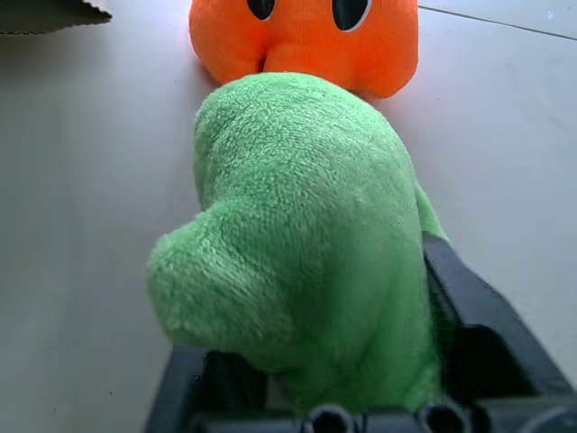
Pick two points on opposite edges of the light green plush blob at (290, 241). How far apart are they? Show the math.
Actual size ~ 4.8 cm
Endpoints: (160, 239), (420, 244)
Size in the image = sqrt((420 - 160)**2 + (244 - 239)**2) = 260 px
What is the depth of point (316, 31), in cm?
13.4
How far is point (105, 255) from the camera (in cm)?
11.2
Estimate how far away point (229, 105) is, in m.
0.076
